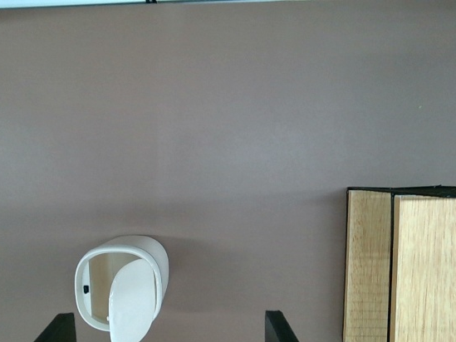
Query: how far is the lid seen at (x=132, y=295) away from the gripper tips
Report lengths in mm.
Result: My estimate: 341 mm.
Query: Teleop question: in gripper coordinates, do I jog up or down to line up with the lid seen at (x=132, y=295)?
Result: Move the gripper down.
